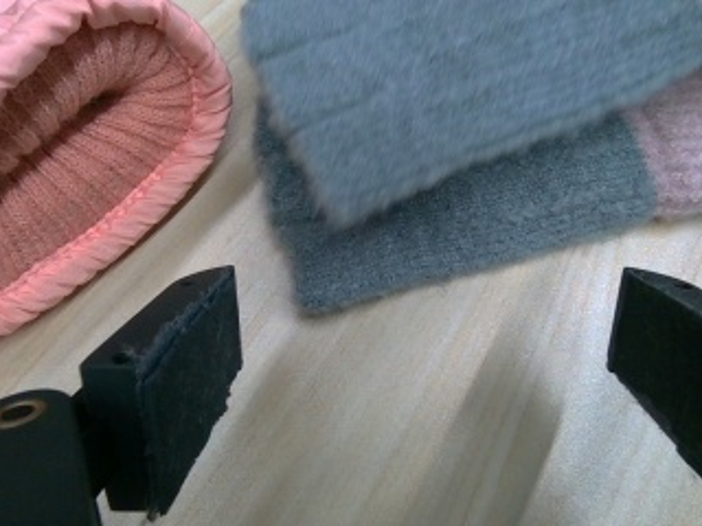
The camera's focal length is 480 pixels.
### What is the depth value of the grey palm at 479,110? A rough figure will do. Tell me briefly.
0.10 m.

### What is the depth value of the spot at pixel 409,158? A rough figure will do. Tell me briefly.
0.10 m.

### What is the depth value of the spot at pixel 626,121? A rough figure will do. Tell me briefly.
0.13 m.

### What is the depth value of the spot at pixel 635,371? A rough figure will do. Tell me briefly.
0.08 m.

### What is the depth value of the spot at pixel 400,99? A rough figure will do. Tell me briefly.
0.10 m.

